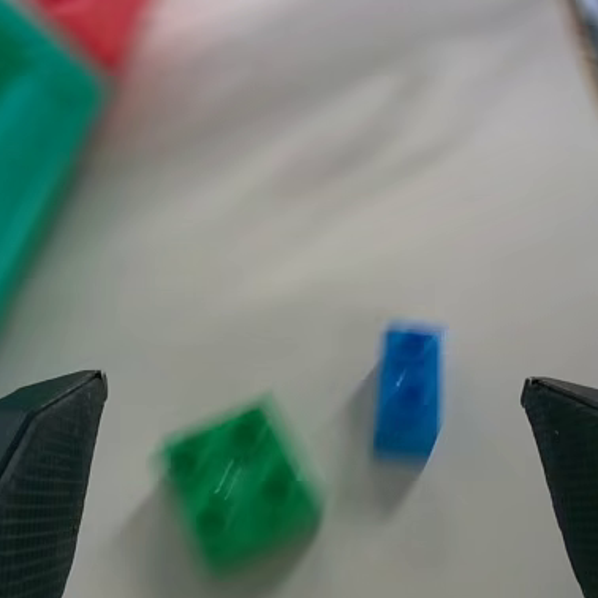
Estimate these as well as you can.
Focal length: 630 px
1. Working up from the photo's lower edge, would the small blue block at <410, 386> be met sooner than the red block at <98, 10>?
Yes.
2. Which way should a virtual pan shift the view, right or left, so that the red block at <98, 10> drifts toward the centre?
Left.
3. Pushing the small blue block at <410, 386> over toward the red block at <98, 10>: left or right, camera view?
Left.
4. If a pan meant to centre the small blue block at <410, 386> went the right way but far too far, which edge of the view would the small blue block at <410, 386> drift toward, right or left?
Left.
